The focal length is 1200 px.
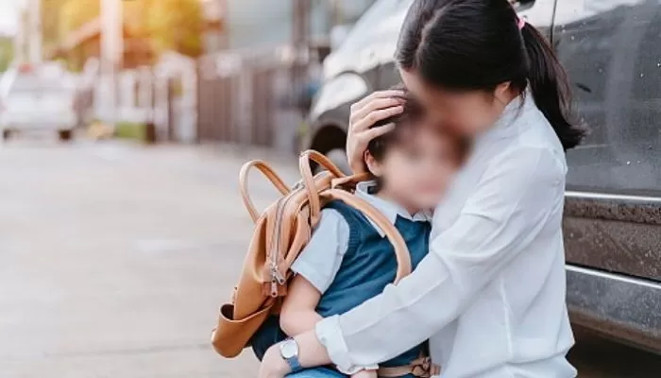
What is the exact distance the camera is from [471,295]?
86.0 inches

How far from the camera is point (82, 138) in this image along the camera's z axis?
1252 inches

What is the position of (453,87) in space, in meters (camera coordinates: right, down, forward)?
(0.22, -0.18, 2.14)

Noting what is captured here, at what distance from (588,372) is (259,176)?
9.01 meters

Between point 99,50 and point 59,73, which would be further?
point 99,50

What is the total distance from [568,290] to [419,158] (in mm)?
1638

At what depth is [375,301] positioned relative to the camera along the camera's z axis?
87.4 inches

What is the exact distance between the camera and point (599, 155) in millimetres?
3643

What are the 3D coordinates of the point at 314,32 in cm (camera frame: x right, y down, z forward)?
(-25, -254, 1947)

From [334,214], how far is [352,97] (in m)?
2.69

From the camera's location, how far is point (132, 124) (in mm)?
28375

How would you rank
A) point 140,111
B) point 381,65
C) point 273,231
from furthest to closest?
point 140,111 > point 381,65 > point 273,231

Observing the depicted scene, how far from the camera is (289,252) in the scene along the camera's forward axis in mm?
2256

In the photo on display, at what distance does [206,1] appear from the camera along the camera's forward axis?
29031mm

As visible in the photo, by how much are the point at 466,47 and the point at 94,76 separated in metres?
40.2

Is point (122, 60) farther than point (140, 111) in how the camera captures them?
Yes

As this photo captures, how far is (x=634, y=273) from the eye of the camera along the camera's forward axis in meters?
3.47

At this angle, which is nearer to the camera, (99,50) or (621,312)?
(621,312)

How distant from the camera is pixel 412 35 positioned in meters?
2.21

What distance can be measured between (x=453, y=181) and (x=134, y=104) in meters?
29.5

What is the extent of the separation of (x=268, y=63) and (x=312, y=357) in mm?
16876

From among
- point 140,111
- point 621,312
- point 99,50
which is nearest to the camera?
point 621,312

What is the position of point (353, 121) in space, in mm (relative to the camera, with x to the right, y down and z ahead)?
(46, -135, 2398)
